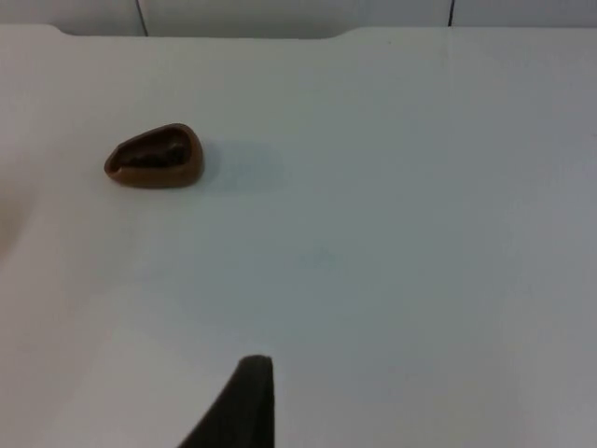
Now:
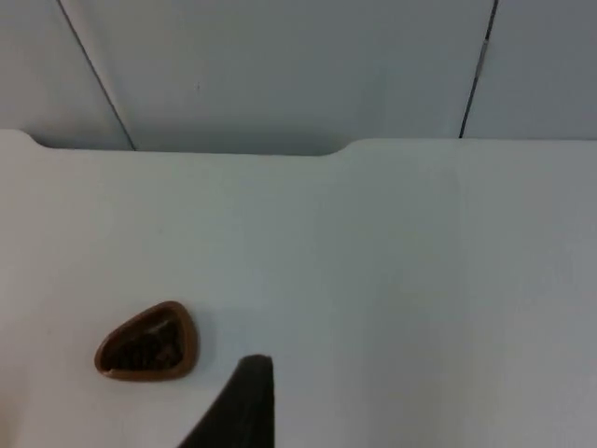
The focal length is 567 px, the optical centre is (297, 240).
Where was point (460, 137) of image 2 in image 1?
[449, 26]
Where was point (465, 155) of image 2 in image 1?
[456, 39]
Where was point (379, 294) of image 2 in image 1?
[375, 128]
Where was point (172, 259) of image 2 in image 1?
[181, 107]
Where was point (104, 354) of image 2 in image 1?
[113, 159]
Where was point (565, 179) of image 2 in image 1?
[547, 52]
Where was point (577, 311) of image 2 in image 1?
[562, 136]
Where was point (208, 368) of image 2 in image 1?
[211, 179]
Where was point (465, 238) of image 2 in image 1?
[456, 90]
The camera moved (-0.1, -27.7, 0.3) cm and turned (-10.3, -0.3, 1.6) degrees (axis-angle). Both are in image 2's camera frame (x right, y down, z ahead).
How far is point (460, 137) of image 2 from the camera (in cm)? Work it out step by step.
Same point in image 1: (449, 26)
Lens distortion: small
Without the rotation = (449, 26) rotated by (10.3, 0.3, -1.6) degrees = (458, -106)
Disparity in y = -106 - 137 = -243 px
Pixels from centre = -106 - 240 = -346 px
Depth = (focal length × move down - pixels from centre × move ahead) / disparity = (567 × (-27.7) - (-346) × 0.3) / (-243) = (-15705.9 - (-103.8)) / (-243) = -15602.1 / (-243) = 64.2 cm
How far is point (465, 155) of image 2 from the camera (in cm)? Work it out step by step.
Same point in image 1: (456, 39)
Lens distortion: small
Without the rotation = (456, 39) rotated by (10.3, 0.3, -1.6) degrees = (466, -90)
Disparity in y = -90 - 155 = -245 px
Pixels from centre = -90 - 240 = -330 px
Depth = (focal length × move down - pixels from centre × move ahead) / disparity = (567 × (-27.7) - (-330) × 0.3) / (-245) = (-15705.9 - (-99)) / (-245) = -15606.9 / (-245) = 63.7 cm
